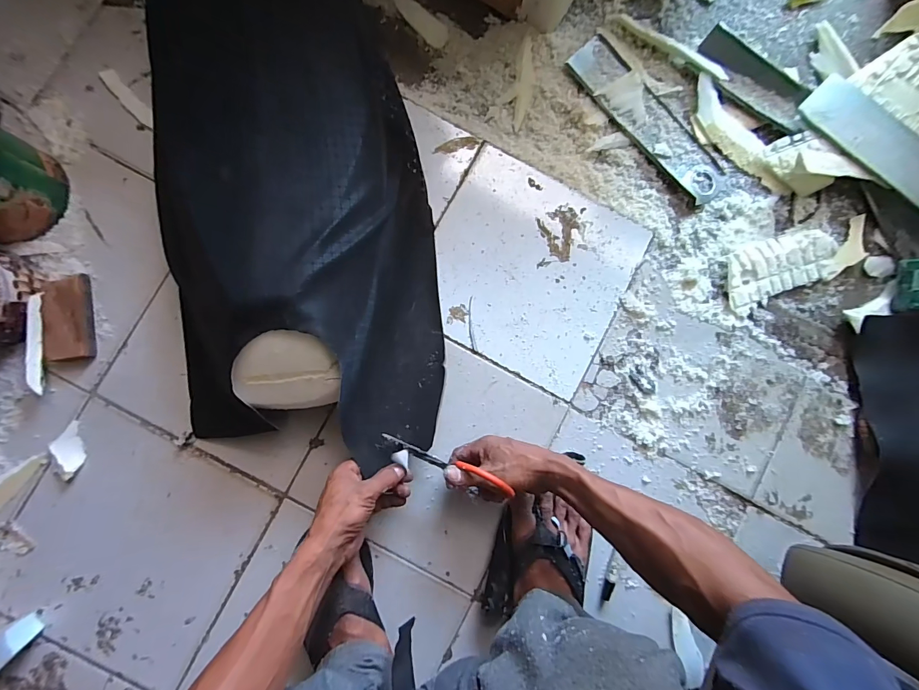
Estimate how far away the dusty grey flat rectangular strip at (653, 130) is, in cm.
61.1
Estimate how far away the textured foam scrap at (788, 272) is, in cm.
60.2
